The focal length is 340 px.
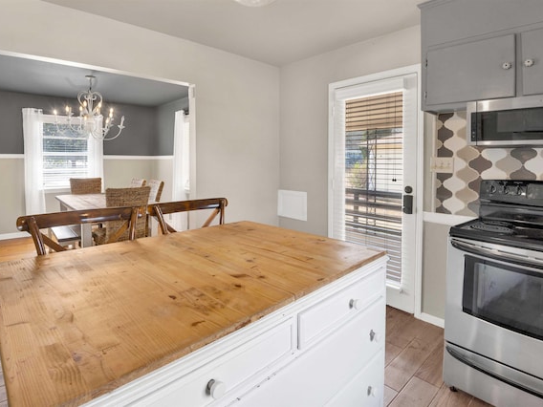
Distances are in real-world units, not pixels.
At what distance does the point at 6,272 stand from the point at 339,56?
3.11 metres

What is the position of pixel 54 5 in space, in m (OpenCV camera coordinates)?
(-1.53, -1.40, 2.41)

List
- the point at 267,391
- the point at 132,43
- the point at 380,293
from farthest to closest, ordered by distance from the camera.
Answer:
the point at 132,43 > the point at 380,293 > the point at 267,391

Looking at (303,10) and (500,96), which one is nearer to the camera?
(500,96)

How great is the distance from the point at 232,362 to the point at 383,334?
0.93m

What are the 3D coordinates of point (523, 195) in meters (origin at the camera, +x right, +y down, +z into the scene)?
(1.60, -0.05, 2.12)

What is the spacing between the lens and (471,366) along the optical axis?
1867mm

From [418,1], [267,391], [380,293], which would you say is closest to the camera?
[267,391]

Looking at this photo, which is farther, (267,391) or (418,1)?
(418,1)

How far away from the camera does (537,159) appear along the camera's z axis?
7.03 feet

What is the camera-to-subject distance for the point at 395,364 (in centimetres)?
219

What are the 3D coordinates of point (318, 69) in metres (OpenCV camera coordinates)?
(0.49, -1.39, 3.48)

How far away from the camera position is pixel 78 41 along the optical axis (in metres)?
2.53

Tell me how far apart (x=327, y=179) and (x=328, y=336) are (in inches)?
96.4

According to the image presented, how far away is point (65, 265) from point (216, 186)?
2.21m

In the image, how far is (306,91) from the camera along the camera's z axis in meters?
3.64

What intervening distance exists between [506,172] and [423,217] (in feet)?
2.19

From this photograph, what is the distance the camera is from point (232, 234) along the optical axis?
1799 mm

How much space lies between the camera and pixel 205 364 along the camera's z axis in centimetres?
78

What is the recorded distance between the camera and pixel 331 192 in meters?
3.42

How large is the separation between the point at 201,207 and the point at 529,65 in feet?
6.87

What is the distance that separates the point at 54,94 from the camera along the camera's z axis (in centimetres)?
609

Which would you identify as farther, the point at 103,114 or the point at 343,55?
the point at 103,114
